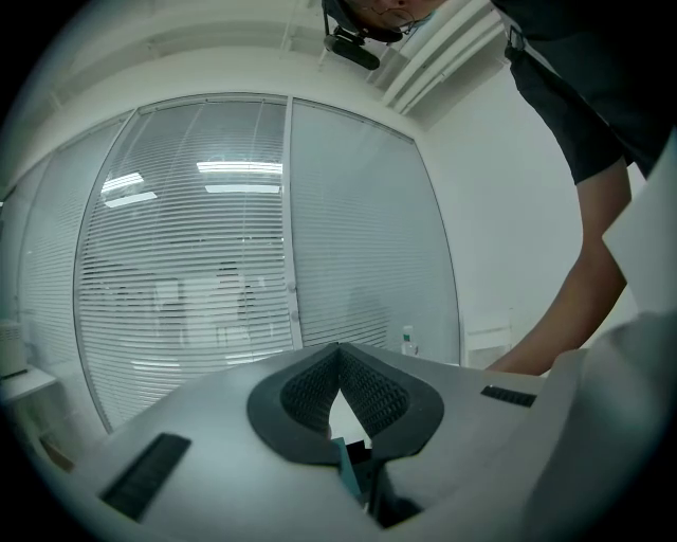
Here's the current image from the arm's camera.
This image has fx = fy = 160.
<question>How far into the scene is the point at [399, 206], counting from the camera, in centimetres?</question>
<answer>89.2 centimetres</answer>
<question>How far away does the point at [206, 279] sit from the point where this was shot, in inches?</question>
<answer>19.2 inches</answer>
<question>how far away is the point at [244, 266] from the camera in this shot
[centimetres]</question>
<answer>54.9 centimetres</answer>
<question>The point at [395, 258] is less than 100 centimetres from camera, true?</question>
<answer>yes</answer>
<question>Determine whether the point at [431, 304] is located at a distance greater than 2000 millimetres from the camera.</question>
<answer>no</answer>
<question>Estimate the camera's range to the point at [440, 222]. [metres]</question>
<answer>1.043 metres</answer>
